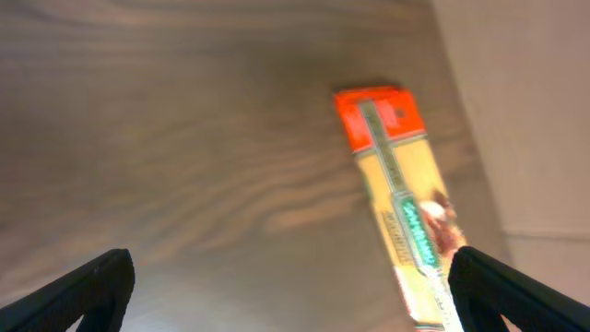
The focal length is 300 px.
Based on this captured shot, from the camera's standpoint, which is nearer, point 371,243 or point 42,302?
point 42,302

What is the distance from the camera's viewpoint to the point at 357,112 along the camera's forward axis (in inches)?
12.06

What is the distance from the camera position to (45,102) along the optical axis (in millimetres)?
279

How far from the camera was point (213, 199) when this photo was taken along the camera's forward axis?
0.292 m

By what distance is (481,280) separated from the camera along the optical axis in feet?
0.226

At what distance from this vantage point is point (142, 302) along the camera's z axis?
3.52 inches

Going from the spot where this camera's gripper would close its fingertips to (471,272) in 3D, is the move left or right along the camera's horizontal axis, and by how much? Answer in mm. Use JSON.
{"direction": "right", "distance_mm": 43}

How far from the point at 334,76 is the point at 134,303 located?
30.4cm

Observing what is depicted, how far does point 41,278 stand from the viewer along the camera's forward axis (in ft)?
0.836

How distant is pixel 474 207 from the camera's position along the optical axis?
0.345 metres

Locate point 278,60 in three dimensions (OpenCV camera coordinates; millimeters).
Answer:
(-15, -115, 330)

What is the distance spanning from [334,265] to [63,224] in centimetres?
25.5

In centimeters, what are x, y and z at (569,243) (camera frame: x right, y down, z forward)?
(26.2, 7.4, 28.0)

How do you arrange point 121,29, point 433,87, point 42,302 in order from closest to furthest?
point 42,302, point 121,29, point 433,87

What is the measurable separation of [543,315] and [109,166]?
31.5 cm

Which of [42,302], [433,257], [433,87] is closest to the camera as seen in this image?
[42,302]

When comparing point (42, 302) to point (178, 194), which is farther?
point (178, 194)

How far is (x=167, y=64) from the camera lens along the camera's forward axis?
30.6 cm

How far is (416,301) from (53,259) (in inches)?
13.18

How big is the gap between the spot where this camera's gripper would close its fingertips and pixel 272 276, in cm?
21.0

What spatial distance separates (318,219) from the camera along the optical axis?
0.308 meters

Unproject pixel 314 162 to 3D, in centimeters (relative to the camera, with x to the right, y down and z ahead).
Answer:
(2.4, -0.2, 31.7)

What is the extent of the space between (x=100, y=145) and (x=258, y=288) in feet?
0.666

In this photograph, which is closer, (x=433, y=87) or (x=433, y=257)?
(x=433, y=257)

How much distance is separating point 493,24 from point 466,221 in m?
0.215

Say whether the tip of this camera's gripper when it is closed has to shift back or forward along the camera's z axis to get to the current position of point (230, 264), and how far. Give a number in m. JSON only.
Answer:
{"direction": "forward", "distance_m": 0.191}

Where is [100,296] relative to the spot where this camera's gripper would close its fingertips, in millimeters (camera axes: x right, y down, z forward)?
(-47, -3, -22)
